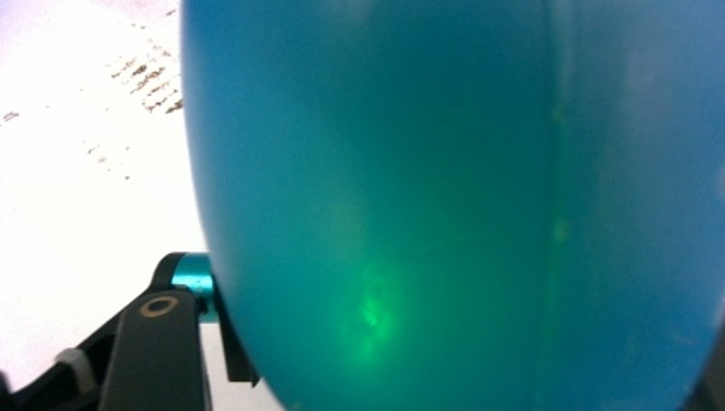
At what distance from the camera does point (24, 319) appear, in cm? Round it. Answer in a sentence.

The camera sees point (24, 319) at a depth of 18 centimeters.

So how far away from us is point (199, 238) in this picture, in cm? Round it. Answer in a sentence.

The estimated depth of point (199, 238) from the camera is 20 centimeters.

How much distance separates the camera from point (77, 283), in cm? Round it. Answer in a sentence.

The camera sees point (77, 283) at a depth of 19 centimeters.

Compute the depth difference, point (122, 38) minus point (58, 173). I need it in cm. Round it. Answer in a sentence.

Along the optical axis, point (122, 38) is offset behind point (58, 173) by 5 centimeters.

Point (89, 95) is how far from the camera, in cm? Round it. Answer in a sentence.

Point (89, 95) lies at roughly 24 centimeters from the camera.

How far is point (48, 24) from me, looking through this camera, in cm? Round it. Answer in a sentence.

Seen from the camera, point (48, 24) lies at a depth of 27 centimeters.

